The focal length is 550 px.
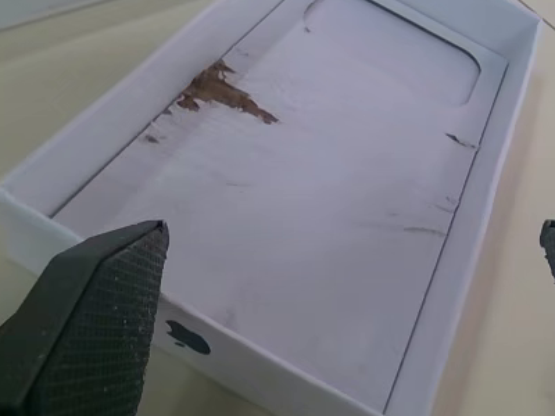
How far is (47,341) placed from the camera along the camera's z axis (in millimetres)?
62

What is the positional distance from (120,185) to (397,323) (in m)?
0.09

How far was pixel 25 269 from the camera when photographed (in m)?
0.13

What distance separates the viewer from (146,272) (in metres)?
0.09

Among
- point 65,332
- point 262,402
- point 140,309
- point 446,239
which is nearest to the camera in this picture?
point 65,332

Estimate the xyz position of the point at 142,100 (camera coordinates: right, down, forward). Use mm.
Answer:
(-38, -31, 158)

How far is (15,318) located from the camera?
2.58 inches

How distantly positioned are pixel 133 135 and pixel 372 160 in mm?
79

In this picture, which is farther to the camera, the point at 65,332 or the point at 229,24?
the point at 229,24

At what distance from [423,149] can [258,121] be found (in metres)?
0.06

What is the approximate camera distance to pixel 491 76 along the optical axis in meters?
0.24

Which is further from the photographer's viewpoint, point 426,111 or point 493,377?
point 426,111

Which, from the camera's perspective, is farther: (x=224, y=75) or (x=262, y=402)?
(x=224, y=75)

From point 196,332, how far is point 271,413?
3.1 cm

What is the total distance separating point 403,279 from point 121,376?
4.06 inches

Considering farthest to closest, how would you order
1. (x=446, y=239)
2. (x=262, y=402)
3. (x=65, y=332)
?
1. (x=446, y=239)
2. (x=262, y=402)
3. (x=65, y=332)

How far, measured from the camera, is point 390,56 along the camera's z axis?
0.748 feet

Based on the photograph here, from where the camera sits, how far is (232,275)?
0.15 m

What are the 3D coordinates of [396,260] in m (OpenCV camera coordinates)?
(0.037, 0.016, 0.167)

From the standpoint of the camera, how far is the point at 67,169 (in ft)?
0.46

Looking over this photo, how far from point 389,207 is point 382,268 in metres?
0.02

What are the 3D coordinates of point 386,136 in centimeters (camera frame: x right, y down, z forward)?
(4.0, -2.6, 19.8)

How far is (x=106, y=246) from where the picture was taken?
81 millimetres
